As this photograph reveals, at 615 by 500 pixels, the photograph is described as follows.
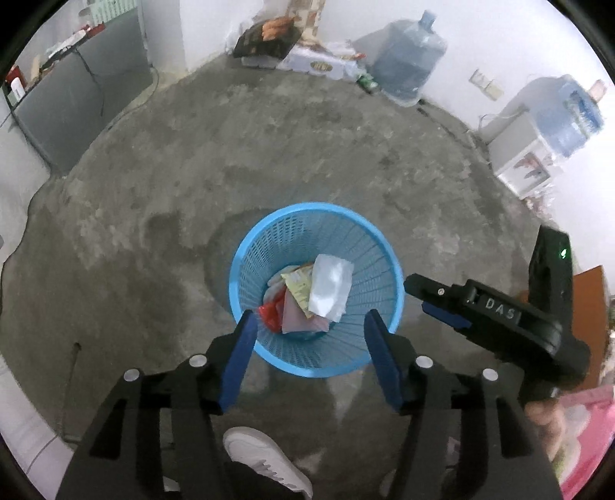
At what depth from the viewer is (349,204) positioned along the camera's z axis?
632 mm

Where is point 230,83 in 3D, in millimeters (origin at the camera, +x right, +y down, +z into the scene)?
(-307, -694, 713)

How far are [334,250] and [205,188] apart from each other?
38.3 cm

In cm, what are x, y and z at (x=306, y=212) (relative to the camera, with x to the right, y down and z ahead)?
(-0.1, -7.3, 36.6)

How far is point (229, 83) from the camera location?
2.336 ft

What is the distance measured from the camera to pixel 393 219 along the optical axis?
646 millimetres

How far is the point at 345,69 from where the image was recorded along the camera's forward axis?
76.8cm

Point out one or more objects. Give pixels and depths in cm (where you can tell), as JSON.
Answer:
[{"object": "yellow wrapper", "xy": [298, 287], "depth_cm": 45.9}, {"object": "blue mesh waste basket", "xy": [246, 262]}, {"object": "white packet", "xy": [330, 287], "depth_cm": 46.3}, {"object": "grey table", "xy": [80, 103]}, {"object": "white shoe", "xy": [265, 462]}, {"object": "red wrapper", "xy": [268, 314], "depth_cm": 46.5}]

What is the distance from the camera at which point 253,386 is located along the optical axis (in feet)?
1.565

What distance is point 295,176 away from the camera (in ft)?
2.057

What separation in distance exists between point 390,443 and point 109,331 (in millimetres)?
808

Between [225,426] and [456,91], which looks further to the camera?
[456,91]

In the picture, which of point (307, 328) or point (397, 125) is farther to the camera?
point (397, 125)

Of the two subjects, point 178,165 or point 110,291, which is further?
point 178,165

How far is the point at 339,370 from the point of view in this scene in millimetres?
311

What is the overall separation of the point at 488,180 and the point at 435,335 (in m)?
0.803

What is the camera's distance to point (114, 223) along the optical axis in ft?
1.637

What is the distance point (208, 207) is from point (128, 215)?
9.69 inches
